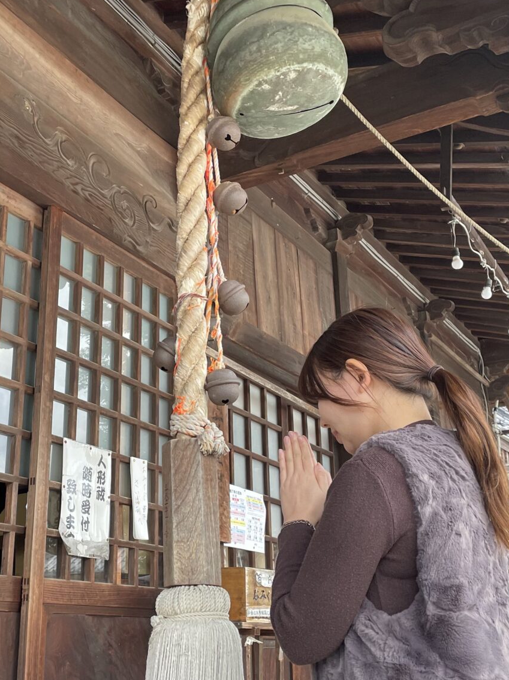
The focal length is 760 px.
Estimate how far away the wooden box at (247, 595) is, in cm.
292.0
